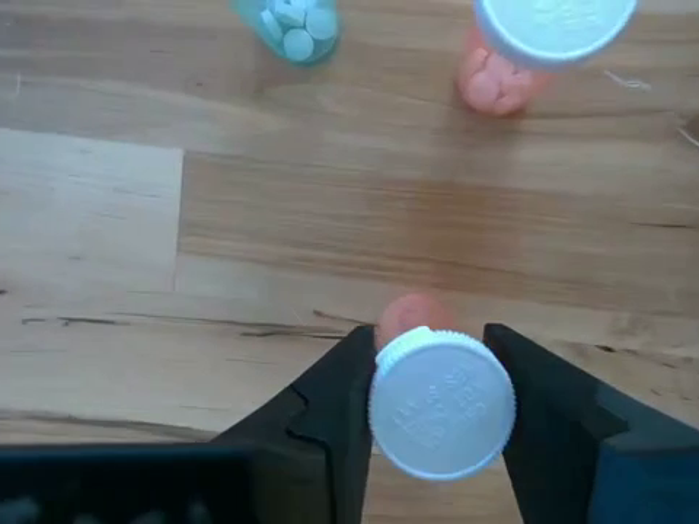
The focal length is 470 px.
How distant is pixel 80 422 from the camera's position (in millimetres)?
165

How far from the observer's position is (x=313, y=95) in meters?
0.14

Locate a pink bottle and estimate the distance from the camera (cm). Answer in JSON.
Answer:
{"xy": [441, 399], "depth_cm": 7.9}

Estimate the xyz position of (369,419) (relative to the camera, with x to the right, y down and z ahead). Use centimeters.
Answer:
(0.4, 2.7, 8.1)

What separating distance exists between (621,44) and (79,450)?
0.522 ft

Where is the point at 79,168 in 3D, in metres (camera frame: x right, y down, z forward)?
(-0.084, -0.029, 0.155)

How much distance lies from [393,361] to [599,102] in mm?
108

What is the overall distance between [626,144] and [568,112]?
2.0 centimetres

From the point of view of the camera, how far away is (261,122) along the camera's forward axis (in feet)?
0.48

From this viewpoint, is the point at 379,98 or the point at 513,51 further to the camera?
the point at 379,98

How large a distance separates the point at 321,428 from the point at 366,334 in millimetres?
39

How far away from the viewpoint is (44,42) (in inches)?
5.95

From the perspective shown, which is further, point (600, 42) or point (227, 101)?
point (227, 101)

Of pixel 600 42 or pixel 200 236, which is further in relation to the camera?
pixel 200 236

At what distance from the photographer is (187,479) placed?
37 millimetres

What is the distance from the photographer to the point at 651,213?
136mm

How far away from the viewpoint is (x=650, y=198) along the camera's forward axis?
136 millimetres

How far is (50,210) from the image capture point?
157mm
